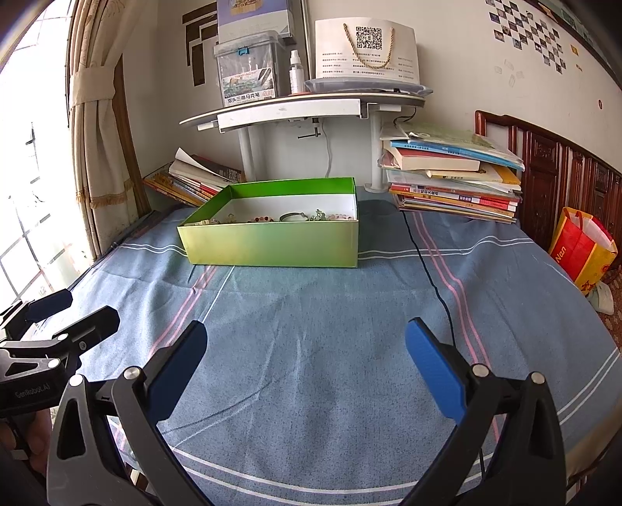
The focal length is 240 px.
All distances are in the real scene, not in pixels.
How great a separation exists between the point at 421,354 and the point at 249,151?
0.637 meters

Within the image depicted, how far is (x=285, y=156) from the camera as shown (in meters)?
0.659

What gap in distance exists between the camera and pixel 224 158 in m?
0.679

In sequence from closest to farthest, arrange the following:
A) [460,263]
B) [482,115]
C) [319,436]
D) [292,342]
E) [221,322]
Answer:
[319,436] < [292,342] < [221,322] < [460,263] < [482,115]

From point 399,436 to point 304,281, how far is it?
225 mm

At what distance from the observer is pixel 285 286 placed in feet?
1.037

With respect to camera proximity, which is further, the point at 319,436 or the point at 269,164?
the point at 269,164

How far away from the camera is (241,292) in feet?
1.018

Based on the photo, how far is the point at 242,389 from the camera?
19.2cm

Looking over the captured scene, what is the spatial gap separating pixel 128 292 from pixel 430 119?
31.98 inches

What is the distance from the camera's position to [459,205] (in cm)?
42.4

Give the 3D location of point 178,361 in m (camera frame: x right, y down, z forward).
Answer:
(-0.048, 0.041, 0.074)

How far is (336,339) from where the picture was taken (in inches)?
9.31

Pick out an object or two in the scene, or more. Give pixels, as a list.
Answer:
- red-yellow bag (583, 249)
- black cable (431, 281)

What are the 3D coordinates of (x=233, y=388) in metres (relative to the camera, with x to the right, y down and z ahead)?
(-0.070, 0.128, 0.193)

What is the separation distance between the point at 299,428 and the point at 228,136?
733mm

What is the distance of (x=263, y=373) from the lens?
208 mm

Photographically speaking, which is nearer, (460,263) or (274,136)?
(460,263)
